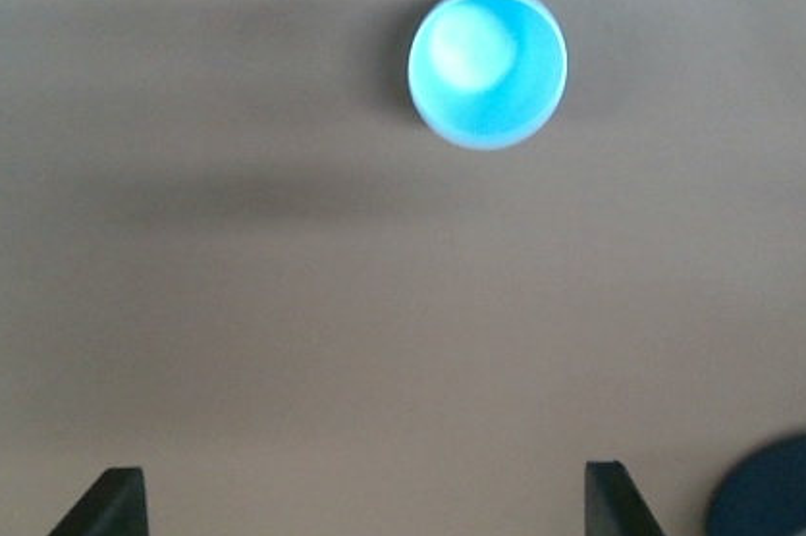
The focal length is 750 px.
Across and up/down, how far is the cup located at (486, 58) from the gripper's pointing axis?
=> right: 5.4 centimetres / up: 11.1 centimetres
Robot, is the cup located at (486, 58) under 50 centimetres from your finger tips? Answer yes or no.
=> yes
